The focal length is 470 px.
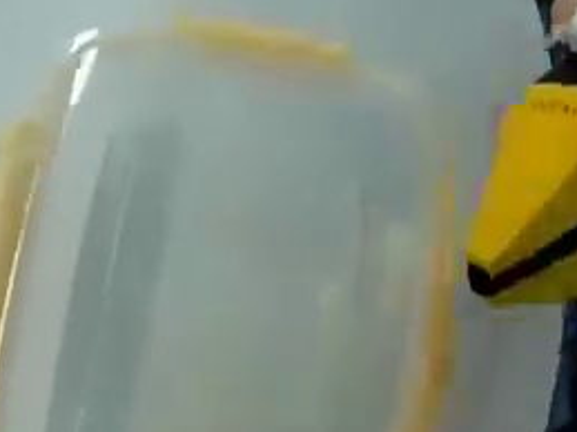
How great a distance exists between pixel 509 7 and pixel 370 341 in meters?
0.254

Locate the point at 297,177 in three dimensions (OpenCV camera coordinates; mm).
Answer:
(5, -18, 224)

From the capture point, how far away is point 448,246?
23.5 centimetres

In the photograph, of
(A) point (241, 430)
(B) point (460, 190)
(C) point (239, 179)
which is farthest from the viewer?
(B) point (460, 190)

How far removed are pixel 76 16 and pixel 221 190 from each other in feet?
0.413

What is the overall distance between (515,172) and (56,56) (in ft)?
0.723

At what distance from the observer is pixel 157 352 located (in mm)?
192

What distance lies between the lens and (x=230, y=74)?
0.754 ft

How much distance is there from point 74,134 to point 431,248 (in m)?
0.184

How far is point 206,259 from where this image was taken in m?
0.206

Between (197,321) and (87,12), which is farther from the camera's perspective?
(87,12)

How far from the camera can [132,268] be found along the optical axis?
7.79 inches

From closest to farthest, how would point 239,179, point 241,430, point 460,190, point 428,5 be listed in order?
point 241,430
point 239,179
point 460,190
point 428,5

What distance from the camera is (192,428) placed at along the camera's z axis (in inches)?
7.40

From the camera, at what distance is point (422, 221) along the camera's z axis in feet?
0.768

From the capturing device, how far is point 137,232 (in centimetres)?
20.2

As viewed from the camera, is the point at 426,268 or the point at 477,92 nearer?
the point at 426,268

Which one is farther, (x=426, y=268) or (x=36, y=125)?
(x=426, y=268)

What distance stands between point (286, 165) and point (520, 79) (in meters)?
0.180

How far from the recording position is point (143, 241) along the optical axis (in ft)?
0.661

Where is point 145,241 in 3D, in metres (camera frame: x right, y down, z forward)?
(-0.063, 0.011, 0.202)

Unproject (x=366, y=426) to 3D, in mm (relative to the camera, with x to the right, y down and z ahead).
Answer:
(42, 96, 206)

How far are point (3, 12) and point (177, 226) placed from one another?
0.532ft
